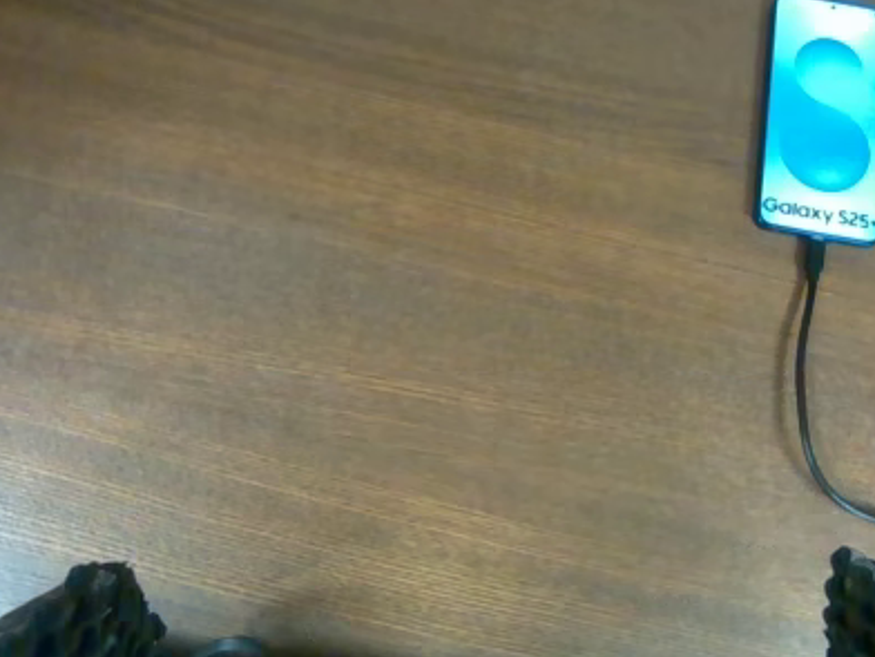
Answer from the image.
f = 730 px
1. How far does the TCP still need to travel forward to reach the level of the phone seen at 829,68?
approx. 39.4 centimeters
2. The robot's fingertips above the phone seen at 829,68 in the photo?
no
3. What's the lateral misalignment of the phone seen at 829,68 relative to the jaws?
20.2 centimeters to the right
